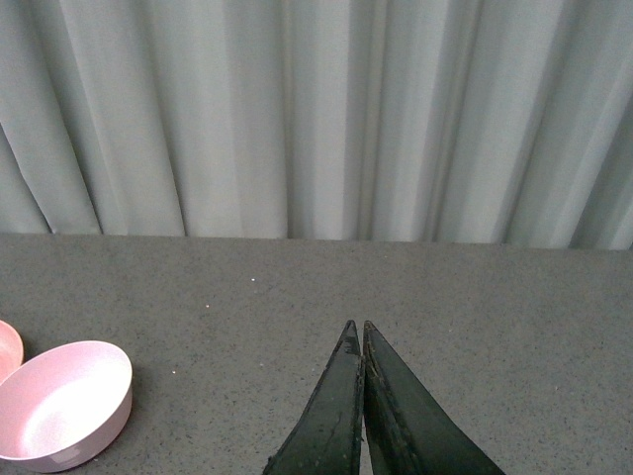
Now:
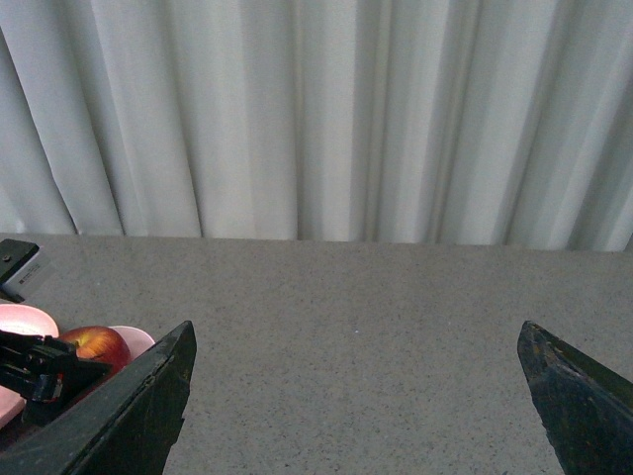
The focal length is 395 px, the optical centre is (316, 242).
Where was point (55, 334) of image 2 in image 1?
[20, 348]
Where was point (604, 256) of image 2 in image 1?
[609, 256]
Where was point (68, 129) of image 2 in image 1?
[35, 120]
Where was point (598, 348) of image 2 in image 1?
[608, 358]
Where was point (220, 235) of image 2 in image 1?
[205, 233]
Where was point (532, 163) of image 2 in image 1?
[535, 158]
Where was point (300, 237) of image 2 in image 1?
[290, 236]
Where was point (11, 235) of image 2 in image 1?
out of view
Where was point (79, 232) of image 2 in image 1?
[53, 230]
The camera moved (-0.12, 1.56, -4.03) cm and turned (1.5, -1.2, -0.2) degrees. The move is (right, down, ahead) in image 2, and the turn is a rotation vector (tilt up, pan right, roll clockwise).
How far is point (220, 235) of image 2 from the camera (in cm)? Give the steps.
Match in image 1: (205, 233)
Lens distortion: small
Without the rotation = (205, 233) rotated by (-1.5, 1.2, 0.2) degrees = (214, 243)
Disparity in y = 243 − 235 = 8 px, too small to triangulate
Depth ≈ 72.3 cm
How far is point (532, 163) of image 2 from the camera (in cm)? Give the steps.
Match in image 1: (535, 158)
Lens distortion: small
Without the rotation = (535, 158) rotated by (-1.5, 1.2, 0.2) degrees = (545, 169)
Disparity in x = 545 − 532 = 13 px
Pixels from centre = 545 − 316 = 229 px
Depth = (focal length × move right − pixels from centre × move ahead) / disparity = (395 × (-0.12) − 229 × (-4.03)) / 13 = (-47.4 − (-922.87)) / 13 = 875.47 / 13 = 67.3 cm
